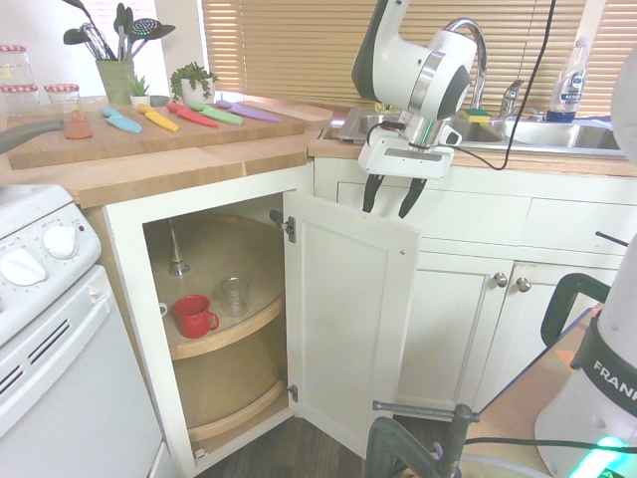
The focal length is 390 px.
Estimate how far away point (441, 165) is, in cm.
77.0
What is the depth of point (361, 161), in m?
0.710
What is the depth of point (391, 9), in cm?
52.5
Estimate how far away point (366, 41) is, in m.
0.569
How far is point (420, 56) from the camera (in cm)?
56.4
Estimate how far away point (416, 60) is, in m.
0.563
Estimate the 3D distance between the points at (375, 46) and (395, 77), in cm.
5.3
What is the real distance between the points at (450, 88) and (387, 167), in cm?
19.5
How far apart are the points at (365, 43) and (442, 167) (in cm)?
30.7
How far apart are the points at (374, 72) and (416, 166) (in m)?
0.224
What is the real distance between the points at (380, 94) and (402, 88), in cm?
3.8
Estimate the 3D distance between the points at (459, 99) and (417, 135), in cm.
12.1
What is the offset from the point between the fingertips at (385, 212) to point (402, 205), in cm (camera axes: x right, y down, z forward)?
3.8, -1.6, 1.3
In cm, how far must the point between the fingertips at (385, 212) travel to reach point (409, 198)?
5.7
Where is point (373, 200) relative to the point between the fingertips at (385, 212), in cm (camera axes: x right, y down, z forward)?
-3.2, -2.0, -4.8
